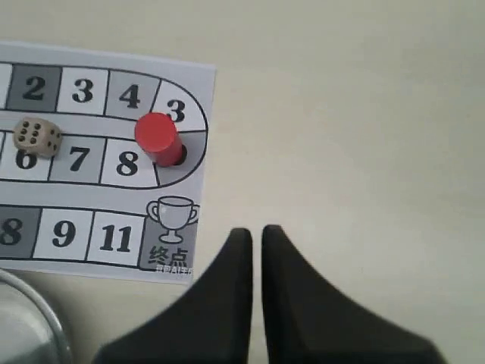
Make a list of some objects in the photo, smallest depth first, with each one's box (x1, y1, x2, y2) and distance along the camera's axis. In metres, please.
- red cylinder: [134, 113, 183, 167]; 0.304 m
- round metal bowl: [0, 269, 72, 364]; 0.320 m
- wooden dice: [13, 117, 62, 158]; 0.323 m

